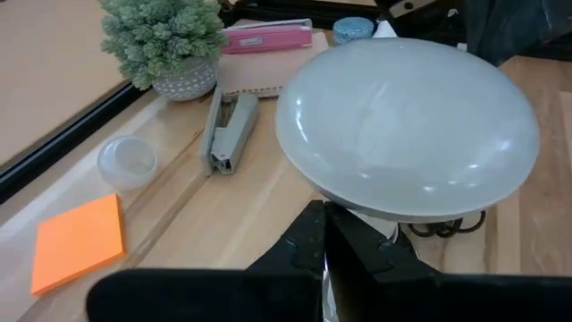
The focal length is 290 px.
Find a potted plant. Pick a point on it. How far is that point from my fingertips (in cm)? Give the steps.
Where the fingertips would meet: at (315, 214), depth ≈ 11.0 cm
Potted plant: at (165, 40), depth ≈ 33.3 cm
Ahead = object depth - fingertip depth = 33.3 - 11.0 = 22.3 cm
Right of the fingertips ≈ -15.2 cm
Down from the fingertips ≈ -16.2 cm
Distance = sqrt(ahead^2 + right^2 + down^2) = sqrt(22.3^2 + (-15.2)^2 + (-16.2)^2) = 31.5 cm
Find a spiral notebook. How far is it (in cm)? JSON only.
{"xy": [253, 72], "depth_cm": 42.9}
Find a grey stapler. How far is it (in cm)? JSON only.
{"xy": [231, 119], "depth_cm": 33.8}
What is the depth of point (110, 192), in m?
0.316
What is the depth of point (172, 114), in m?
0.398
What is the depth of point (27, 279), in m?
0.256
